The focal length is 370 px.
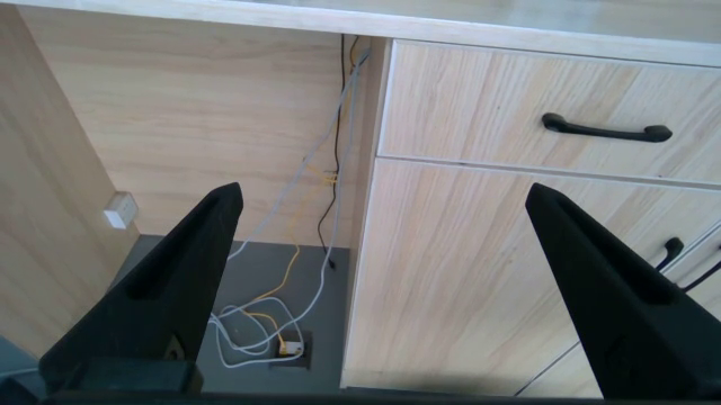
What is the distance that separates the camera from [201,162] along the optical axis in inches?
37.95

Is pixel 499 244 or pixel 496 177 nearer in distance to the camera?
pixel 496 177

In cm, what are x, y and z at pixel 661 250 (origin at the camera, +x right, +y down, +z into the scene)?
(40.3, 5.2, 47.6)

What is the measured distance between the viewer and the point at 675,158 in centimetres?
38.2

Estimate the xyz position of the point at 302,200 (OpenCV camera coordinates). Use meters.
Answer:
(-0.156, -0.028, 1.022)

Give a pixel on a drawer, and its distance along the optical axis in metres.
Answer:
(495,101), 0.353 metres

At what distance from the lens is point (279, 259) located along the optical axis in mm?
1140

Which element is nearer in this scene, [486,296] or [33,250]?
[486,296]

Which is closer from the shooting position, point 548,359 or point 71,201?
point 548,359

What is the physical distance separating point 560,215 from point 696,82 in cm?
35.0

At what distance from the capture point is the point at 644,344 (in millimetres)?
76

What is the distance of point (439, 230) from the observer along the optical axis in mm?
480

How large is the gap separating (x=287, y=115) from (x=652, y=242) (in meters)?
0.701

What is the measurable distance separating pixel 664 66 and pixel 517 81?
0.127 metres

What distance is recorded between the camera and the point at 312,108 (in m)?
0.806

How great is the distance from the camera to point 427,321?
638 mm

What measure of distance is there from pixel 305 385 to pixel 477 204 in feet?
2.400

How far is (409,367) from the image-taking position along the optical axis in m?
0.773
